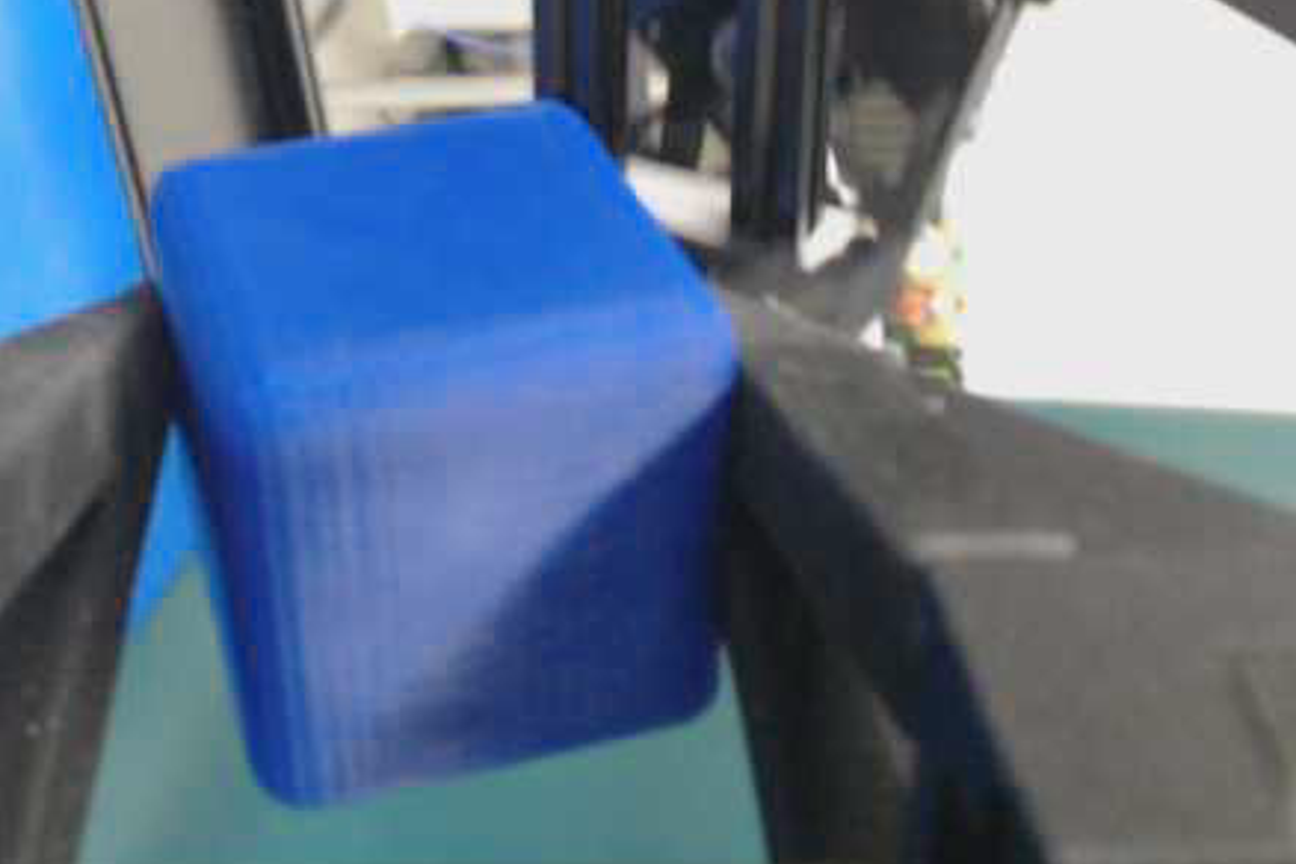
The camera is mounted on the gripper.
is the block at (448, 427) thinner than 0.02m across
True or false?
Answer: False.
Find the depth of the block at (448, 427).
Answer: About 132mm.
